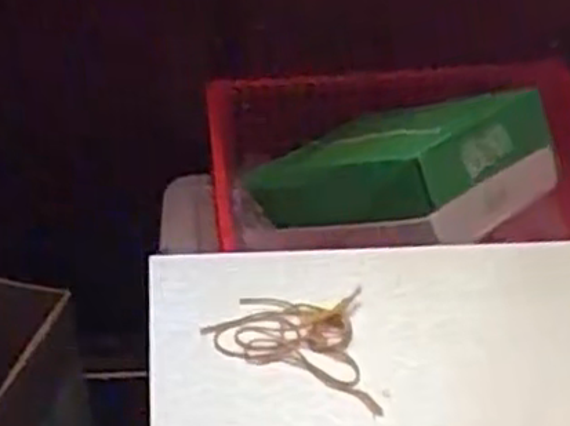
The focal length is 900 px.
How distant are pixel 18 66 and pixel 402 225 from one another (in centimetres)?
51.6

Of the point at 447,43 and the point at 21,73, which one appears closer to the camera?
the point at 21,73

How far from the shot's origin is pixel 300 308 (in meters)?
0.648

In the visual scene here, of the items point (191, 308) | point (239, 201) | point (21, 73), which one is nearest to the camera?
point (191, 308)

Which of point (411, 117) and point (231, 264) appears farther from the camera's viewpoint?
point (411, 117)

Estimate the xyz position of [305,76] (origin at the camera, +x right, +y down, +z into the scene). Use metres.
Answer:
(0.024, -0.167, 1.115)

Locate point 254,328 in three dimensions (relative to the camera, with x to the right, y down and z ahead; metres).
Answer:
(-0.021, 0.081, 0.628)

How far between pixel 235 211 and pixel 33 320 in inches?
12.35

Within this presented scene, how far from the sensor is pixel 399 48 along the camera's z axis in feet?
4.230

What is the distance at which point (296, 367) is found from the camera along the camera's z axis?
1.987ft

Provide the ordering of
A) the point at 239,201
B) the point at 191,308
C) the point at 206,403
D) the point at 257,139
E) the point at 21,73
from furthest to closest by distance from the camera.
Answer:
the point at 257,139 > the point at 21,73 > the point at 239,201 > the point at 191,308 > the point at 206,403

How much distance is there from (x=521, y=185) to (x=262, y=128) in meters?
0.353

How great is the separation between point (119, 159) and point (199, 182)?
11.0cm

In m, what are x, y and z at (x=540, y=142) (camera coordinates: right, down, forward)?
(0.262, -0.073, 0.960)

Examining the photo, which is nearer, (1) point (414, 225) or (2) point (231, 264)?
(2) point (231, 264)

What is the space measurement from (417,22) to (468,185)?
414 millimetres

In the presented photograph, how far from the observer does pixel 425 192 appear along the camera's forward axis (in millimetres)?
877

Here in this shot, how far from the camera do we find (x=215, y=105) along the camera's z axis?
3.632 ft

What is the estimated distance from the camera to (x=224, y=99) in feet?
3.719

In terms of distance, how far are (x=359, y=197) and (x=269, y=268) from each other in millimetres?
247

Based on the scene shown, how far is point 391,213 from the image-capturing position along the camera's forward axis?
90.2cm

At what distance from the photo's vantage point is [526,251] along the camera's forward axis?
73.4cm

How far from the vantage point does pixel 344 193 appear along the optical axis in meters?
0.907
